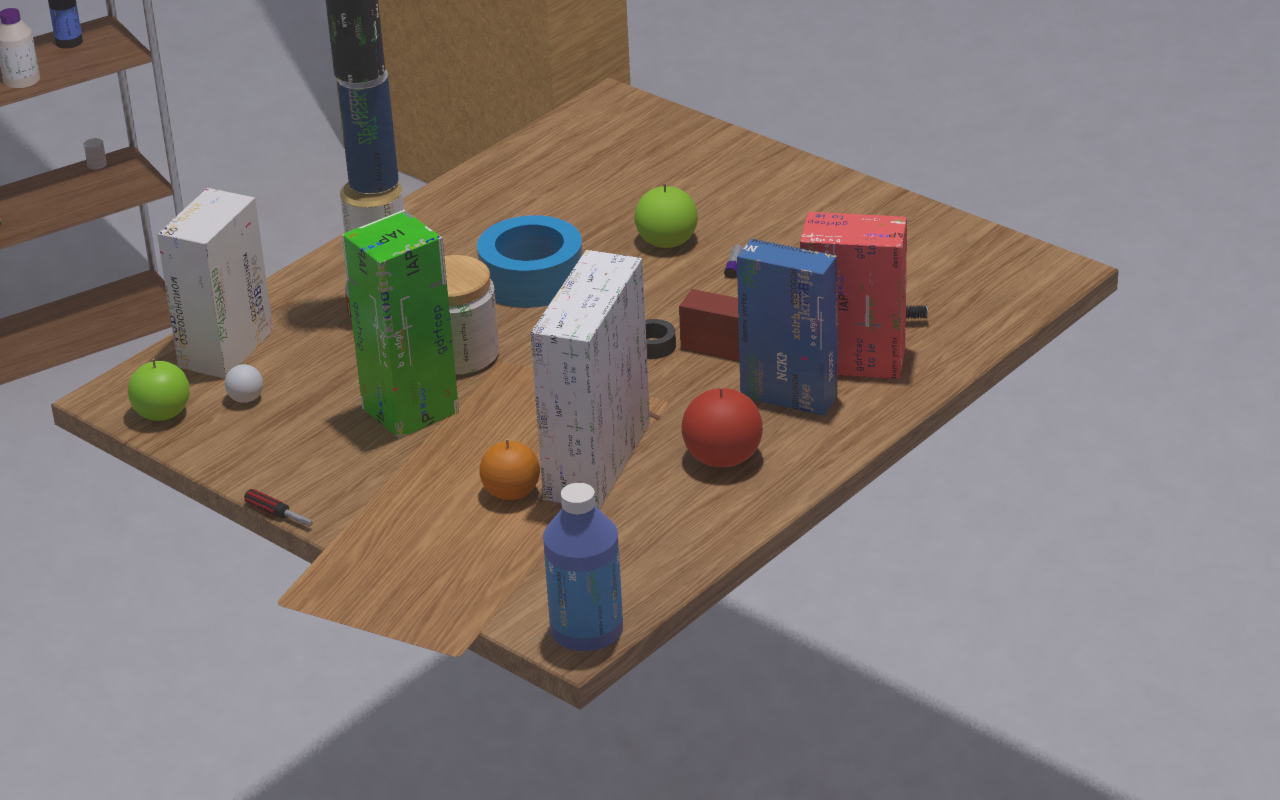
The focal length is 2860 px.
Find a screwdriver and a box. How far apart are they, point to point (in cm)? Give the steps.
Screwdriver: pixel (273, 506), depth ≈ 280.5 cm
Box: pixel (709, 324), depth ≈ 299.3 cm
Gap in the image plane ≈ 47.0 cm
Depth gap = 299.3 - 280.5 = 18.8 cm
Straight-line distance = sqrt(gap in the image plane^2 + depth gap^2) = sqrt(47.0^2 + 18.8^2) = 50.6 cm
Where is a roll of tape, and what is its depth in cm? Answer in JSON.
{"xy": [663, 341], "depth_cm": 300.7}
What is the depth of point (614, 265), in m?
2.796
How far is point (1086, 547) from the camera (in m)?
4.100
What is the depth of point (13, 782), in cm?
378.1
